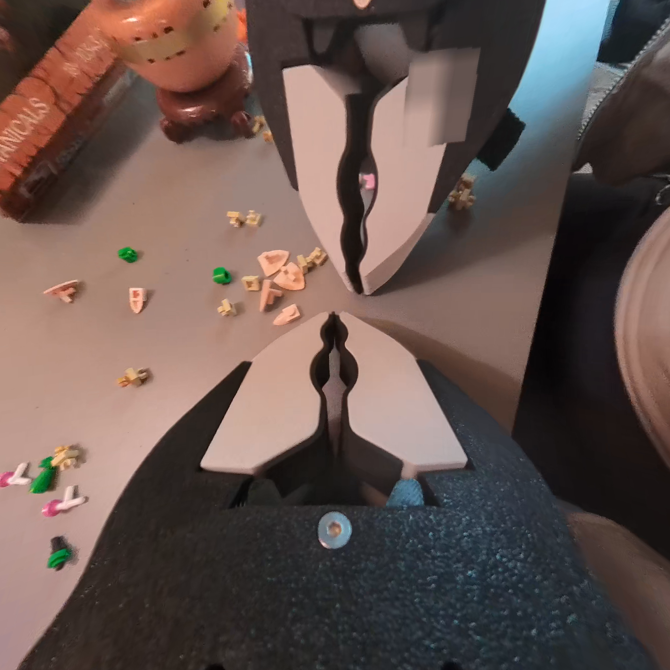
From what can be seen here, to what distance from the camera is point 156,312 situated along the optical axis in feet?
0.581

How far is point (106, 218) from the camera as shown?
0.211 meters

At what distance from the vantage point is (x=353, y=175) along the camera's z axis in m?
0.121

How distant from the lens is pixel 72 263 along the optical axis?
0.203 meters

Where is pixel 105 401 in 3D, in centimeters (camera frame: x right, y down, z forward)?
(-13.4, 3.9, 16.4)

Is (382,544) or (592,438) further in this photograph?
(592,438)

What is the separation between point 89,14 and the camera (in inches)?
7.70

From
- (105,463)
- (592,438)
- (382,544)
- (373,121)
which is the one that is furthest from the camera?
(592,438)

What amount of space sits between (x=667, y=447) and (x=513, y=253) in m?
0.131

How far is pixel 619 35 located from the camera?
263 millimetres

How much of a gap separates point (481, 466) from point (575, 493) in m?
0.210

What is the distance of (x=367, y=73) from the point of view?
108 mm

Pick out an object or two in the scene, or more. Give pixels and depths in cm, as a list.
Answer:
- tabletop (152, 188): 21.2 cm

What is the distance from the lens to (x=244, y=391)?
84 millimetres

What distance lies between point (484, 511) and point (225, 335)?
14.7 cm

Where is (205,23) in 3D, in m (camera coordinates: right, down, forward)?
(-0.072, -0.174, 0.157)

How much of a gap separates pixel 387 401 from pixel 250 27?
0.133 m

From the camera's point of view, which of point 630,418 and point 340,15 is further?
point 630,418
